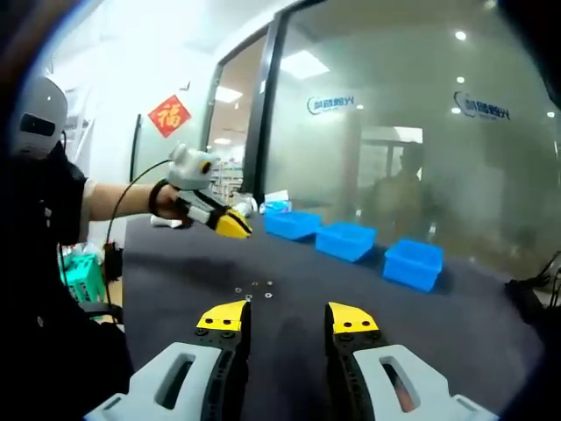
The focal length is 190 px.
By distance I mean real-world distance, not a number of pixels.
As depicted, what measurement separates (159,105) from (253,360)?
1993 millimetres

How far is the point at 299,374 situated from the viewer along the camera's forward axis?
0.401 ft

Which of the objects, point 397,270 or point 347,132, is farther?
point 347,132

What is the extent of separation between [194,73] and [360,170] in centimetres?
192.1

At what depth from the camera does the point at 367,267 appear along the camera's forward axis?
369mm

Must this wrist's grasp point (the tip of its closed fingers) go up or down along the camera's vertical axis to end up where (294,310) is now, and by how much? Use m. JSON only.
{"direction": "down", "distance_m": 0.067}

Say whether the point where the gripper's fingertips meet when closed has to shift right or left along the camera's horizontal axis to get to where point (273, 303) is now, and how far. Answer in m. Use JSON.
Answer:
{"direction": "left", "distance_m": 0.032}

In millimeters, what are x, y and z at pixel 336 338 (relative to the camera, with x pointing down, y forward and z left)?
(55, 69, -21)

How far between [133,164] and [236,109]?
1.074 meters

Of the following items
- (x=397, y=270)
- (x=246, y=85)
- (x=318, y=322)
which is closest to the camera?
(x=318, y=322)

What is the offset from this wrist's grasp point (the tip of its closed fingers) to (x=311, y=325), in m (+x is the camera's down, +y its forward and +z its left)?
(0.074, 0.066, -0.016)

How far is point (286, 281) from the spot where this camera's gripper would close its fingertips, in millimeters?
176

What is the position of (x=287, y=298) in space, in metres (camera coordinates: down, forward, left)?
(0.117, 0.248, 0.001)

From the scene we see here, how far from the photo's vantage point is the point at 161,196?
0.260 meters

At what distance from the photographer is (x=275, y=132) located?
938 millimetres

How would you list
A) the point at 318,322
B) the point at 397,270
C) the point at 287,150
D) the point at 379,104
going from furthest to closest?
the point at 287,150 > the point at 379,104 > the point at 397,270 > the point at 318,322

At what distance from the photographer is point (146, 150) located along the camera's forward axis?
4.148 ft

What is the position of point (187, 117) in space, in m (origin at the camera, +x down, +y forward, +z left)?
(-0.966, 1.428, 0.993)

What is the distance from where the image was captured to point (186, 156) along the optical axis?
0.824 ft

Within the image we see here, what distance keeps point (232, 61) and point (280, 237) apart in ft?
6.376

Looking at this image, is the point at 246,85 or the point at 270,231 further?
the point at 246,85

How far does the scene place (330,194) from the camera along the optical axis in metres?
0.745

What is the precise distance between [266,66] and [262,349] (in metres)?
1.301

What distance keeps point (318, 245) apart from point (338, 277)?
0.134 metres

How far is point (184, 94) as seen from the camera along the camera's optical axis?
1321 mm

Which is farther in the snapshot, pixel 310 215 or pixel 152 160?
pixel 152 160

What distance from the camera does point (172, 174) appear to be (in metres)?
0.253
